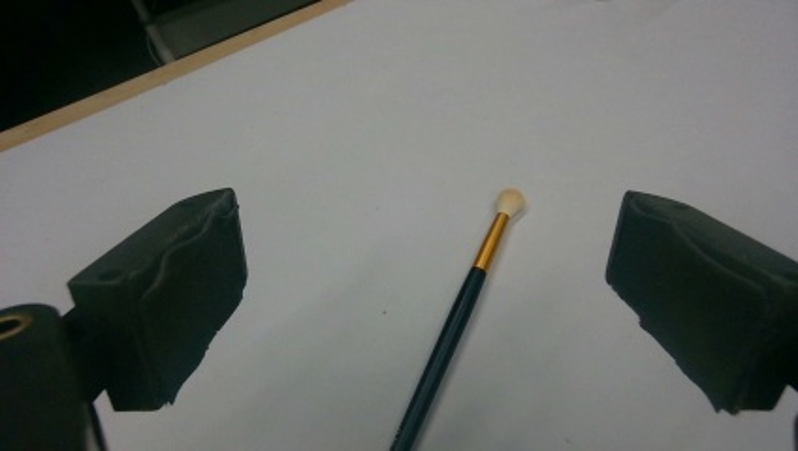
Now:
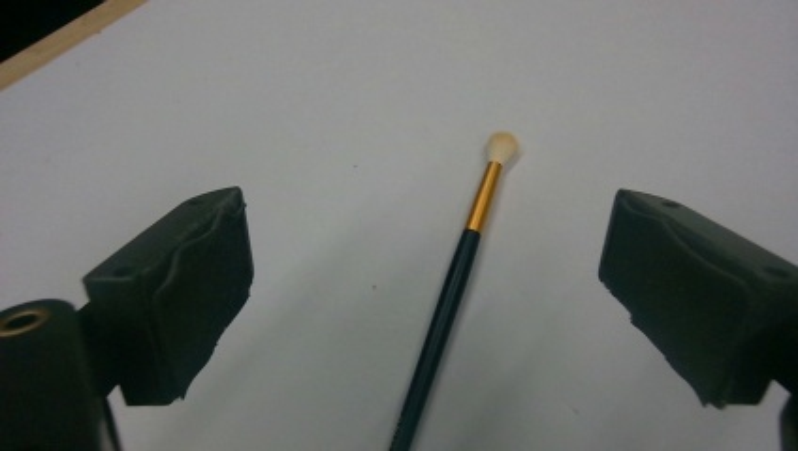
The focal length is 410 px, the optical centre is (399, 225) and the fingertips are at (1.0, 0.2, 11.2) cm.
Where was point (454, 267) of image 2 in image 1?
[460, 300]
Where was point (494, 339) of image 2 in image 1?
[494, 367]
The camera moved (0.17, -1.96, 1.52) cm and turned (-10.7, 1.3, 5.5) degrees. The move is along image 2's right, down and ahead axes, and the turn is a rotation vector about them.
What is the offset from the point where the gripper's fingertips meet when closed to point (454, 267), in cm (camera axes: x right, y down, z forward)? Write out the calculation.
Match in image 1: (460, 300)
Lens distortion: small
Corrected for the turn = (460, 300) rotated by (10.7, -1.3, -5.5) degrees = (453, 217)
Parallax in y = 217 - 267 = -50 px
Pixels from centre = 217 - 225 = -8 px
Depth = (focal length × move down - pixels from centre × move ahead) / parallax = (410 × (-1.96) - (-8) × 1.52) / (-50) = (-803.6 - (-12.16)) / (-50) = -791.44 / (-50) = 15.8 cm
Right of the camera = (x - centre x) × depth / focal length = (454 - 399) × 15.8 / 410 = 2.1 cm
Down from the camera = (y - centre y) × depth / focal length = (267 - 225) × 15.8 / 410 = 1.6 cm
Offset = (right, down, depth) - fingertips = (2.1, 1.6, 15.8) - (1.0, 0.2, 11.2) = (1.1, 1.4, 4.6) cm
Between the fingers? no
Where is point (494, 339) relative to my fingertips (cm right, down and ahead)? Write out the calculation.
Match in image 1: (494, 367)
Lens distortion: small
Corrected for the turn = (494, 367) rotated by (10.7, -1.3, -5.5) degrees = (489, 276)
Parallax in y = 276 - 339 = -63 px
Pixels from centre = 276 - 225 = 51 px
Depth = (focal length × move down - pixels from centre × move ahead) / parallax = (410 × (-1.96) - 51 × 1.52) / (-63) = (-803.6 - 77.52) / (-63) = -881.12 / (-63) = 14.0 cm
Right of the camera = (x - centre x) × depth / focal length = (494 - 399) × 14.0 / 410 = 3.2 cm
Down from the camera = (y - centre y) × depth / focal length = (339 - 225) × 14.0 / 410 = 3.9 cm
Offset = (right, down, depth) - fingertips = (3.2, 3.9, 14.0) - (1.0, 0.2, 11.2) = (2.2, 3.7, 2.8) cm
Between the fingers? no
